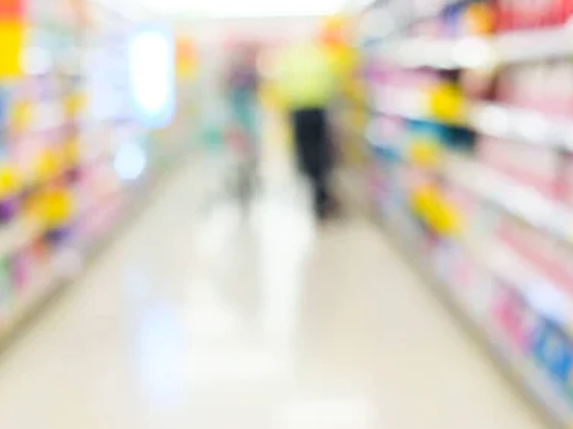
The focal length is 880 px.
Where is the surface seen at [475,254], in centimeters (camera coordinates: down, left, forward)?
(20, -97, 461)

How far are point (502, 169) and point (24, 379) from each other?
2408 mm

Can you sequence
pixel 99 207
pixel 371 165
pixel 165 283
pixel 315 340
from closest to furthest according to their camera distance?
pixel 315 340 < pixel 165 283 < pixel 99 207 < pixel 371 165

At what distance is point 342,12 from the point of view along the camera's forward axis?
13791 millimetres

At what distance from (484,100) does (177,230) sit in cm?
379

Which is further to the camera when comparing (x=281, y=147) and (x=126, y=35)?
(x=281, y=147)

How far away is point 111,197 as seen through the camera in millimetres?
7571

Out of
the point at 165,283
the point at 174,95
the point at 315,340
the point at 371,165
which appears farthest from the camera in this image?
the point at 174,95

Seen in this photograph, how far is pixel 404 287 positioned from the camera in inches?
223

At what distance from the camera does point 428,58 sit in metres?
5.80

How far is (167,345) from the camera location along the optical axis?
4440 millimetres

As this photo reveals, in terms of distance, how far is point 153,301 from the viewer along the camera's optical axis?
528 centimetres

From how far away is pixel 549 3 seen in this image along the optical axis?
3454 mm

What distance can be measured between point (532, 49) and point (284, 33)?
37.7 ft

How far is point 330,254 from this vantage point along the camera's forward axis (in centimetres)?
669

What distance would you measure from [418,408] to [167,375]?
113 cm

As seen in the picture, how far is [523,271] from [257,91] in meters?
5.81

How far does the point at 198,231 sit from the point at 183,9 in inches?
312

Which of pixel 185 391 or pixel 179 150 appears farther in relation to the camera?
pixel 179 150

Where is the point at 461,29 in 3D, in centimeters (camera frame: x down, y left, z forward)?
(-104, -98, 497)

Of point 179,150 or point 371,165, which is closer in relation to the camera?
point 371,165

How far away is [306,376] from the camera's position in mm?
4006

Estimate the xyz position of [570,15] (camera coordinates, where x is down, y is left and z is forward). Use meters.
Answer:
(-0.72, -1.03, 3.23)
